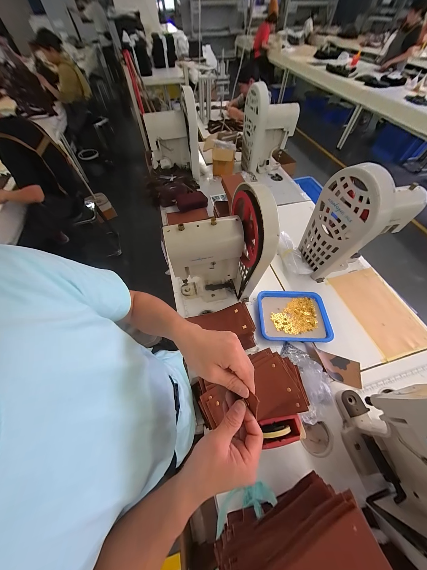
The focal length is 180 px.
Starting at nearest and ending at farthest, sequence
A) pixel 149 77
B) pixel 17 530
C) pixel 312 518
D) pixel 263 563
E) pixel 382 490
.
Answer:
pixel 17 530 → pixel 263 563 → pixel 312 518 → pixel 382 490 → pixel 149 77

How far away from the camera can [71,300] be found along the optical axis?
24.3cm

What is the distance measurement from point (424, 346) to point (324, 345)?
0.382 m

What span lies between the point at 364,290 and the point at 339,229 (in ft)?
1.201

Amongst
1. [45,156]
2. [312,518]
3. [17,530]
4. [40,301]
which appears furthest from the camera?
[45,156]

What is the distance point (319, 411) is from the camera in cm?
56.2

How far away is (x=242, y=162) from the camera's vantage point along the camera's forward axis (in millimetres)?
1355

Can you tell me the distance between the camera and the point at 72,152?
196.4 cm

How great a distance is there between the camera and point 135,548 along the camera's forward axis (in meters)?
0.235

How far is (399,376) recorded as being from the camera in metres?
0.658

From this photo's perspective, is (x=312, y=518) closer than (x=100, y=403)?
No

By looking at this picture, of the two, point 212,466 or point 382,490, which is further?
point 382,490

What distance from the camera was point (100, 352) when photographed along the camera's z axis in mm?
243

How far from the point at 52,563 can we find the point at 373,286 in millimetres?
1146

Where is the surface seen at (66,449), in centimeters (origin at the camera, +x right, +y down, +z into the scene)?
(-14.4, 16.2, 17.6)

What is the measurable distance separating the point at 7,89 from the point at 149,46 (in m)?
1.352

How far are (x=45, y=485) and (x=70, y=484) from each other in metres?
0.024

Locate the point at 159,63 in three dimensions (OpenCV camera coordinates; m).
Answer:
(-0.529, -2.190, 1.773)

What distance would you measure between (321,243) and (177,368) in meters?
0.767

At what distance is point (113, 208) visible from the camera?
1.941 metres

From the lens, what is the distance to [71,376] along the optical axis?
198 millimetres

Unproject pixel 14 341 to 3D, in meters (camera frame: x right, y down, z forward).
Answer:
(-0.190, 0.054, 0.171)

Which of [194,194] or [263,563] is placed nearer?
[263,563]
